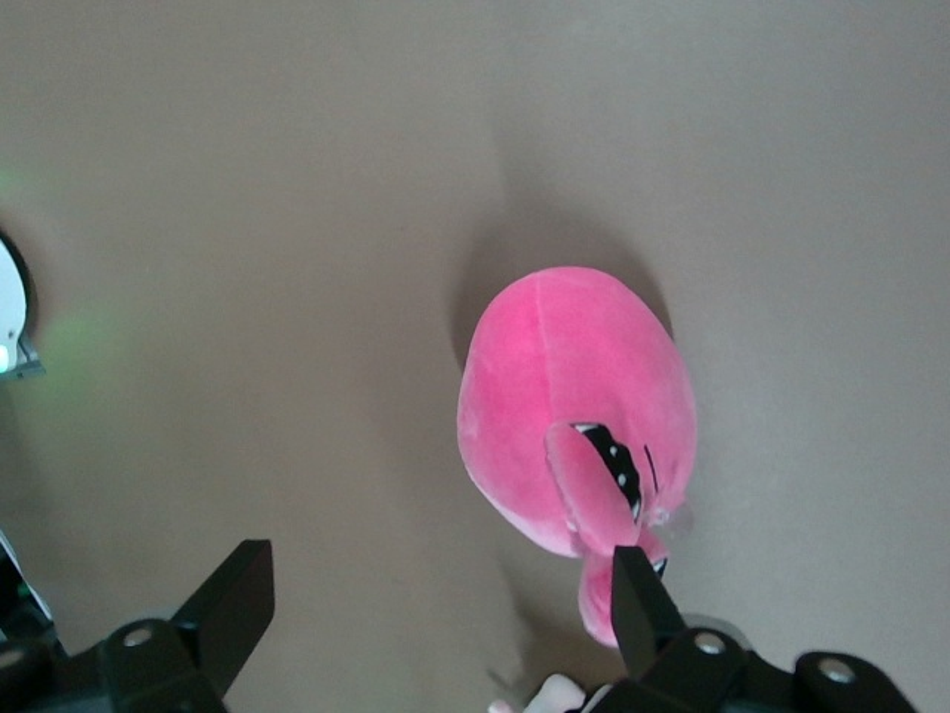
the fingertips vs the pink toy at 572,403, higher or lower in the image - Lower.
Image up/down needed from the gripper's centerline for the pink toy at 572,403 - Up.
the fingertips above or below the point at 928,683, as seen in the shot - Above.
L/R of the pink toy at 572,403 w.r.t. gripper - Right.
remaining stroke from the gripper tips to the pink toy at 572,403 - 12.8cm.
